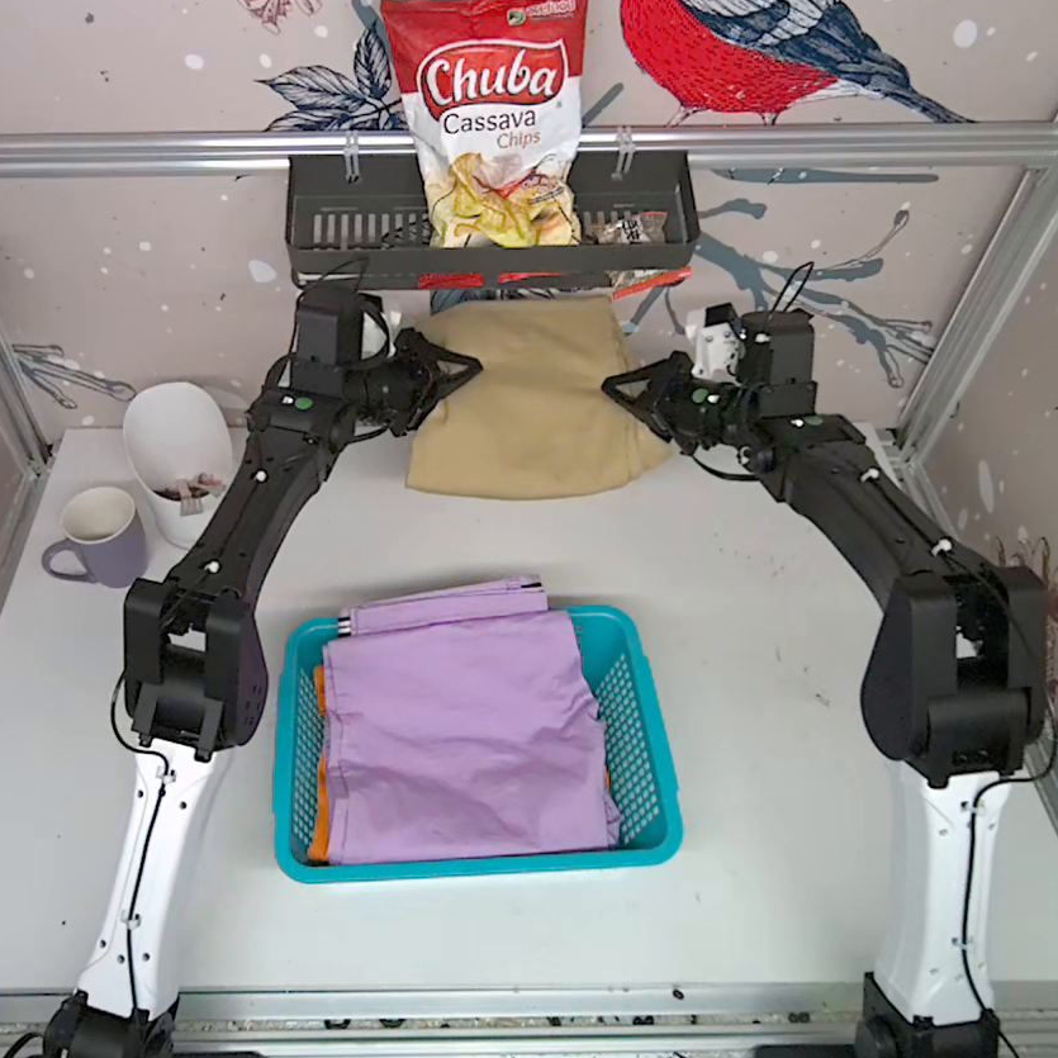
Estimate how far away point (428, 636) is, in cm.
89.4
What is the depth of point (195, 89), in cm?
91.8
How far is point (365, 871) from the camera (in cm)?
77.7
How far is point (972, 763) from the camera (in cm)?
61.3
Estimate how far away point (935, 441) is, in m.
1.244
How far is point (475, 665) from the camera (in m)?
0.892
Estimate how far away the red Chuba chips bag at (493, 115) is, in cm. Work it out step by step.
Edges: (408, 115), (578, 115)
Actual span ≈ 15.6 cm
Span in pixels = 578 - 408 = 170 px
Focal length ≈ 920 px
Depth = focal length × actual span / span in pixels = 920 × 15.6 / 170 = 84.4 cm
